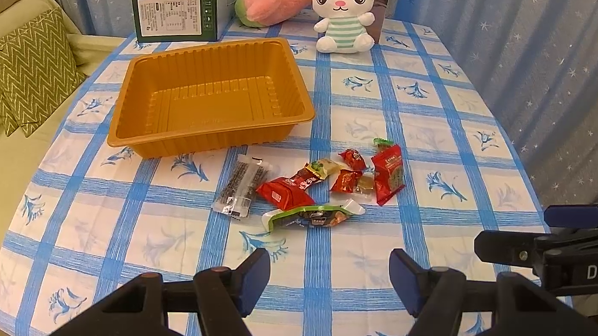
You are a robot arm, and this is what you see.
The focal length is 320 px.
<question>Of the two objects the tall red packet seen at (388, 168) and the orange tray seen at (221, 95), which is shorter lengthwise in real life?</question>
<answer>the tall red packet</answer>
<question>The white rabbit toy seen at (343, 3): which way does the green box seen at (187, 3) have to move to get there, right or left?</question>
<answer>right</answer>
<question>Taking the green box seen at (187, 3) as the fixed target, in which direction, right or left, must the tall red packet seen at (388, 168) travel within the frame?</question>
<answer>left</answer>
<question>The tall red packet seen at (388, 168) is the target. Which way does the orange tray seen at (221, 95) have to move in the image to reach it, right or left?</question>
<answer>right</answer>
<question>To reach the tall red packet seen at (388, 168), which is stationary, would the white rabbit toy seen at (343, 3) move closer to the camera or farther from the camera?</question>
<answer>closer</answer>
